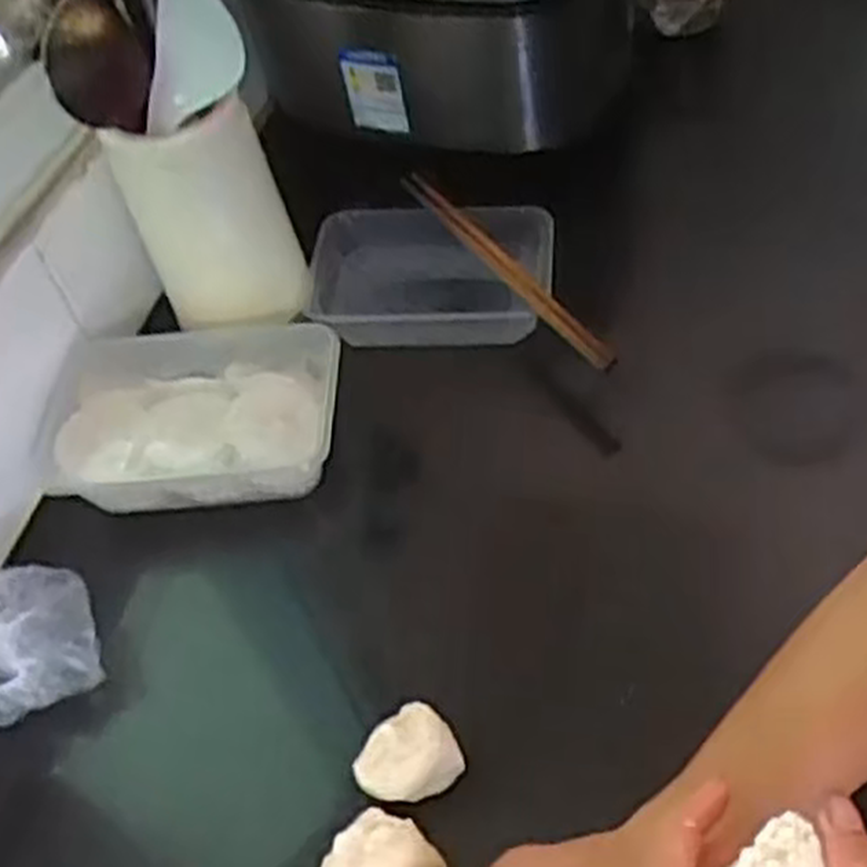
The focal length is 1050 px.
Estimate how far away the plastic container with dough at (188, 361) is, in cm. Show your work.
Edge pixels: (41, 432), (335, 406)
True size ≈ 17.5 cm
Size in the image = √((335 − 41)² + (432 − 406)²) = 295 px
Depth = focal length × true size ÷ size in the image = 1050 × 17.5 ÷ 295 = 62.3 cm
